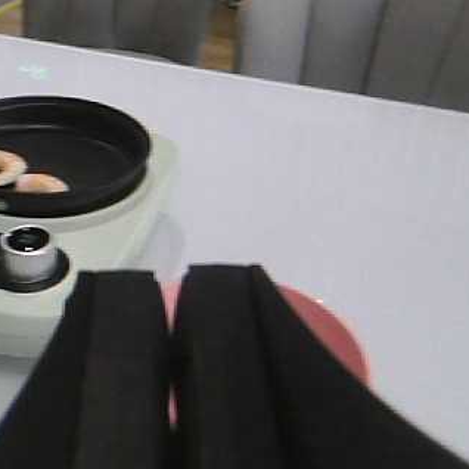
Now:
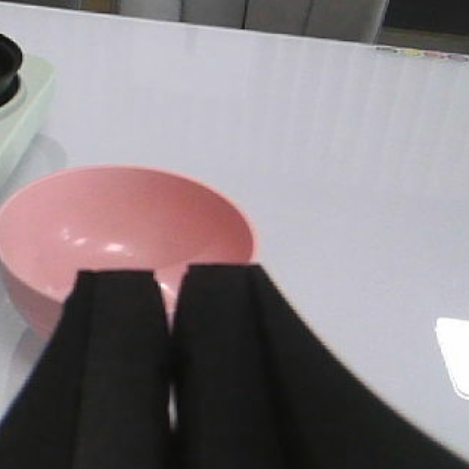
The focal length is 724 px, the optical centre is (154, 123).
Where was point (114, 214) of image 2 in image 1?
hidden
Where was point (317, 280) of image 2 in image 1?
[434, 409]
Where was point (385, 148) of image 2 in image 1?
out of view
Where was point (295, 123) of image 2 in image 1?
[420, 215]
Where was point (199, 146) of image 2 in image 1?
[318, 237]
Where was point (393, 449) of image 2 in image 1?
on the gripper
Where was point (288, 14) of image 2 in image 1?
[418, 68]
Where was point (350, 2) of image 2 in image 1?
out of view
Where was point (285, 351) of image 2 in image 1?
on the gripper
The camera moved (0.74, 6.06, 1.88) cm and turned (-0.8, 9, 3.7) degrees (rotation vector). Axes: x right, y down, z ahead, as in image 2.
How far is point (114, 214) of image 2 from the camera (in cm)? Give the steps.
Same point in image 1: hidden, so can't triangulate
Depth: about 41.3 cm
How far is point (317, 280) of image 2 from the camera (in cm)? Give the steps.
Same point in image 1: (434, 409)
Lens distortion: small
Corrected for the turn = (434, 409) rotated by (0.8, -9, -3.7) degrees = (325, 370)
Parallax in y = 370 - 280 = 90 px
Pixels from centre = 370 - 123 = 247 px
Depth = (focal length * move down - pixels from centre * move ahead) / parallax = (724 * 6.06 - 247 * 1.88) / 90 = (4387.44 - 464.36) / 90 = 3923.08 / 90 = 43.6 cm
